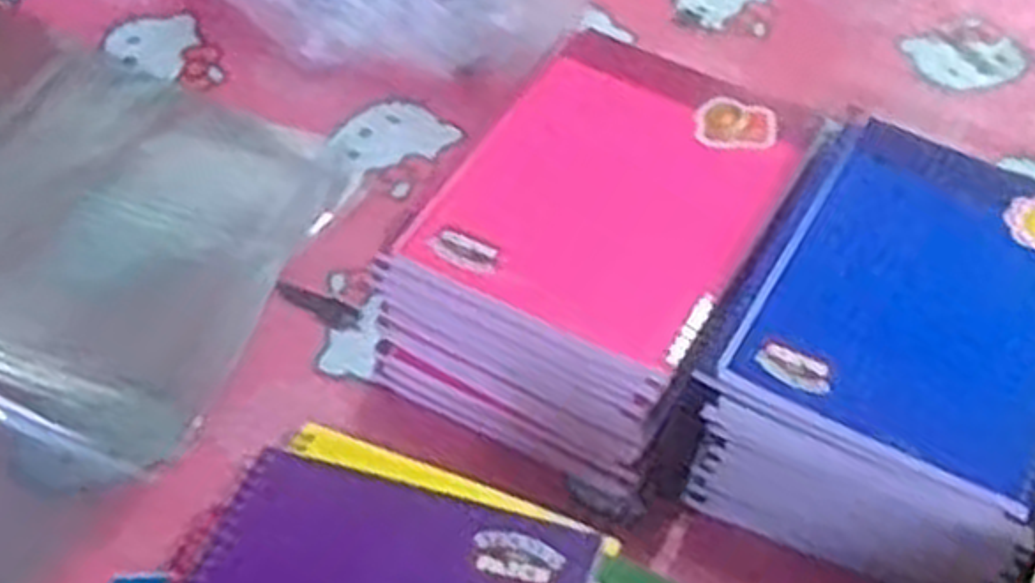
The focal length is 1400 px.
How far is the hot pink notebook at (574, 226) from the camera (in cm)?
71.6
